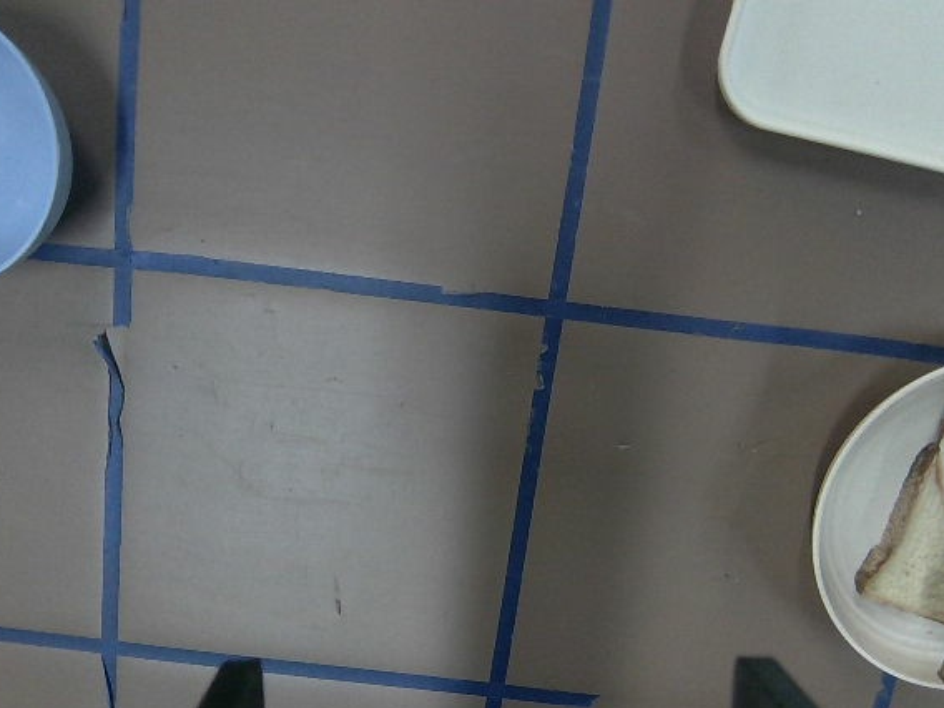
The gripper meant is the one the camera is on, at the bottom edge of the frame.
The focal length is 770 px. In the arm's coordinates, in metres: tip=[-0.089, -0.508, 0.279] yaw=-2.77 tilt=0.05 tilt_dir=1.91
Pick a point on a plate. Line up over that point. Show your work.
Plate: at (904, 644)
Spot straight below the gripper: (457, 418)
Error right in the picture ≈ 0.264 m
Error up in the picture ≈ -0.143 m
Picture right, in the arm's axes = (cos(yaw), sin(yaw)) = (cos(-2.77), sin(-2.77)) = (-0.932, -0.363)
Picture up, in the arm's axes = (-sin(yaw), cos(yaw)) = (0.363, -0.932)
Move = error right · picture right + error up · picture up = 0.264 · (-0.932, -0.363) + (-0.143) · (0.363, -0.932) = (-0.298, 0.037) m
Goal = tip + move = (-0.089, -0.508) + (-0.298, 0.037) = (-0.387, -0.471) m
Distance to move = √((-0.298)² + 0.037²) = 0.300 m
Lined up before moving (within 0.02 m)? 0.300 ≥ 0.02, so no
